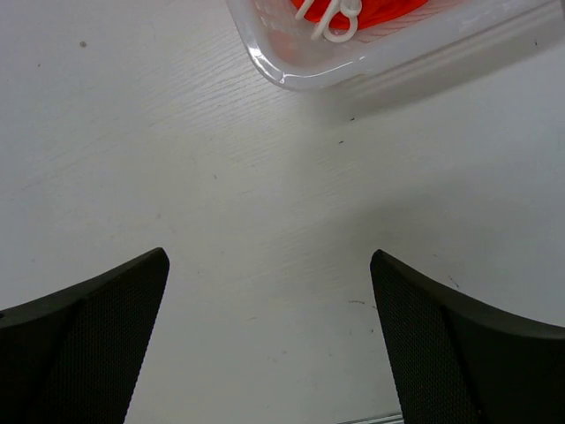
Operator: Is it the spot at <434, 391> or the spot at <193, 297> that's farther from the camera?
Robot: the spot at <193, 297>
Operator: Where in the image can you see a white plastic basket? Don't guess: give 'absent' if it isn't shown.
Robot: <291, 78>
